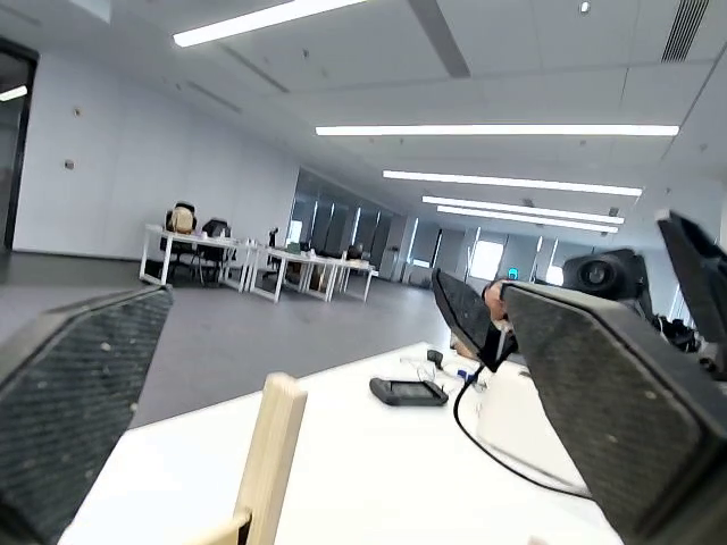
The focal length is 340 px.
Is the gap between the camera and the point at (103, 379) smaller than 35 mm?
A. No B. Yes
A
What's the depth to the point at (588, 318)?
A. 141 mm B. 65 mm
B
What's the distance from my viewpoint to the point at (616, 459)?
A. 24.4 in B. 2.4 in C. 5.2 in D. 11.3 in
B
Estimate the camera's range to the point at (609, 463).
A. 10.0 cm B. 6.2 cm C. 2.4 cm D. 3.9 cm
B
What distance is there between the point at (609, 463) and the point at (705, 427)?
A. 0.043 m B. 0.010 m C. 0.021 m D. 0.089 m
C
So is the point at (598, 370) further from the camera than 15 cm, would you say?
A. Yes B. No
B
